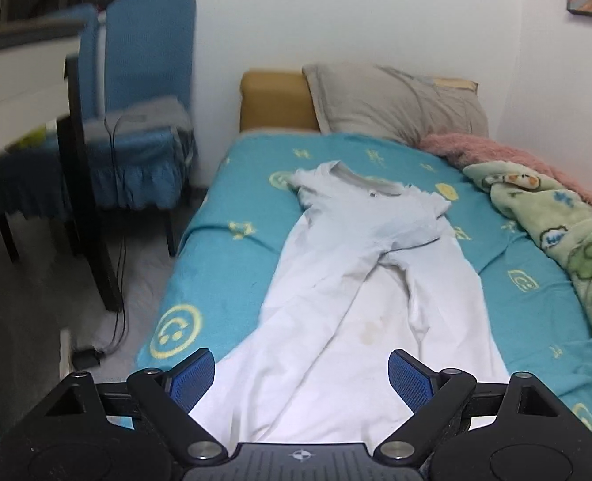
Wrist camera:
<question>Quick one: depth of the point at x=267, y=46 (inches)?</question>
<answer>41.2</answer>
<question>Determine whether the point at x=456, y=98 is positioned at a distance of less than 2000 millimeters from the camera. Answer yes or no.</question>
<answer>Yes.</answer>
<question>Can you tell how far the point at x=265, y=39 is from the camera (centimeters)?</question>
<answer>103.1</answer>
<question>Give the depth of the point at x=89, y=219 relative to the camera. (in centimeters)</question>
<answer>64.9</answer>
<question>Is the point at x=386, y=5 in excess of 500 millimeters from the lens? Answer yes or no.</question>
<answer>Yes.</answer>
